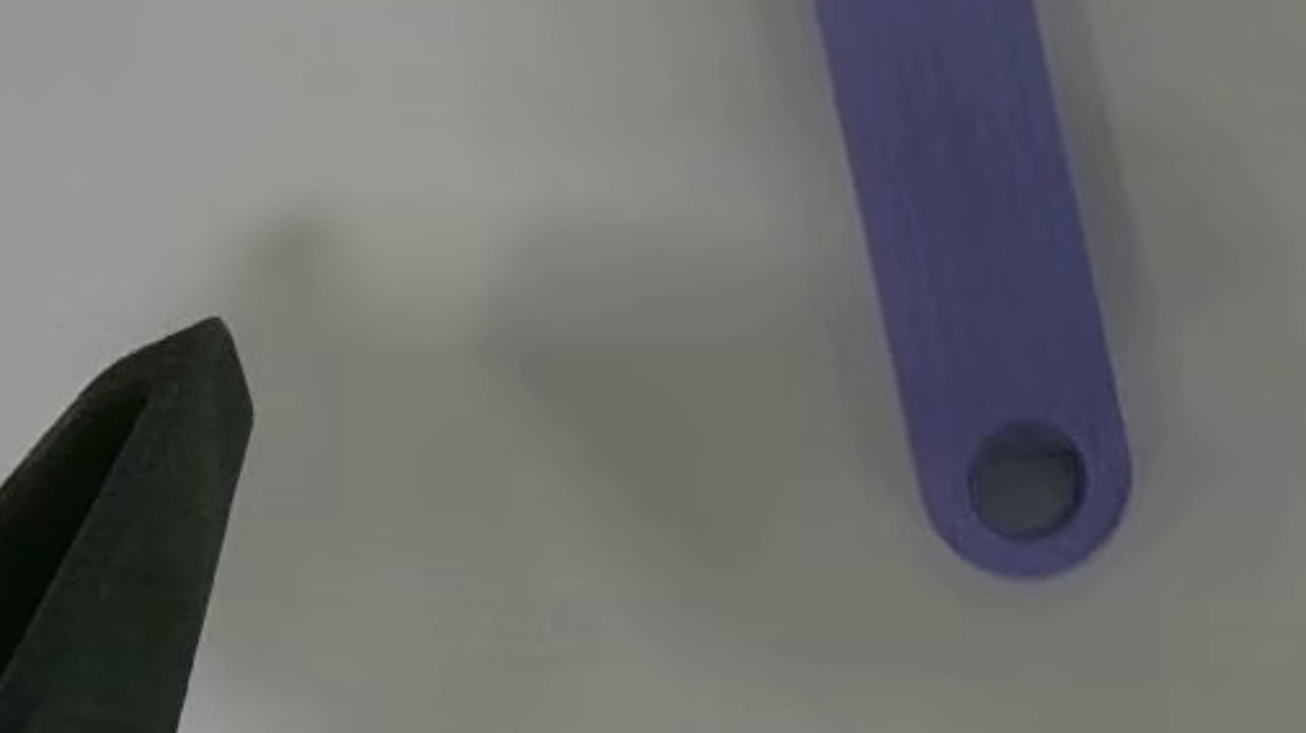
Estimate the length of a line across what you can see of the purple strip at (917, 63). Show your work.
Real span ≈ 1.8 cm
Opposite edges: (831, 82), (1038, 38)
Apparent span = sqrt((1038 - 831)^2 + (82 - 38)^2) = 212 px
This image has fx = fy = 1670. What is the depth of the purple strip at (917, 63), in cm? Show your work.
Depth = focal length * real span / apparent span = 1670 * 1.8 / 212 = 14.2 cm
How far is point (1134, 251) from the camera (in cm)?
14.8
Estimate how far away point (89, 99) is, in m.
0.152
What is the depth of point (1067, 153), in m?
0.140
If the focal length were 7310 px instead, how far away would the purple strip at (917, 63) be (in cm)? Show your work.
Depth = focal length * real span / apparent span = 7310 * 1.8 / 212 = 62.1 cm
